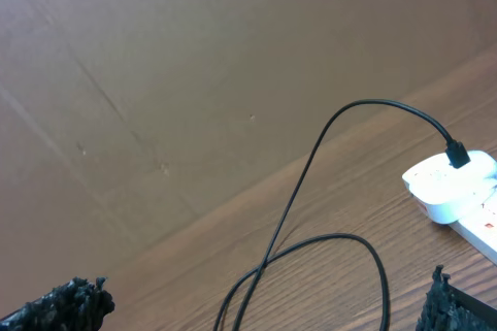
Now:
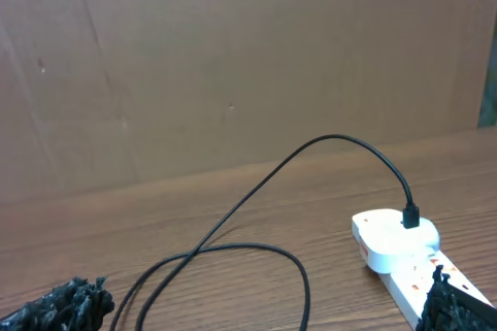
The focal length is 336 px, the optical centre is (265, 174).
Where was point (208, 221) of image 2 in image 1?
[268, 230]
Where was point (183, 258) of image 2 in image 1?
[254, 273]
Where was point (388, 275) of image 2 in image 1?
[456, 223]
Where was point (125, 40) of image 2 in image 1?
[137, 98]
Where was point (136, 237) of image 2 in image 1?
[210, 268]
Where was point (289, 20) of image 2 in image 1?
[271, 13]
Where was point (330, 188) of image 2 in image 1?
[374, 155]
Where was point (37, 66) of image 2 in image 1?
[78, 151]
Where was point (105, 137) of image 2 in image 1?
[155, 189]
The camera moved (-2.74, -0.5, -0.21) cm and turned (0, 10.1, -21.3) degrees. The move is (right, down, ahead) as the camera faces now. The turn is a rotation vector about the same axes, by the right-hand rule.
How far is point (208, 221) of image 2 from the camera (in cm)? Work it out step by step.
In image 1: (268, 230)
Lens distortion: small
Without the rotation = (268, 230) rotated by (0, -10.1, 21.3) degrees = (188, 217)
Shift in x = 188 − 208 = -20 px
Pixels from centre = 188 − 265 = -77 px
Depth = (focal length × move right − pixels from centre × move ahead) / shift = (336 × (-2.74) − (-77) × (-0.21)) / (-20) = (-920.64 − 16.17) / (-20) = -936.81 / (-20) = 46.8 cm
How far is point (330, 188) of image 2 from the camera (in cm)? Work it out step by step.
In image 1: (374, 155)
Lens distortion: small
Without the rotation = (374, 155) rotated by (0, -10.1, 21.3) degrees = (312, 184)
Shift in x = 312 − 330 = -18 px
Pixels from centre = 312 − 265 = 47 px
Depth = (focal length × move right − pixels from centre × move ahead) / shift = (336 × (-2.74) − 47 × (-0.21)) / (-18) = (-920.64 − (-9.87)) / (-18) = -910.77 / (-18) = 50.6 cm
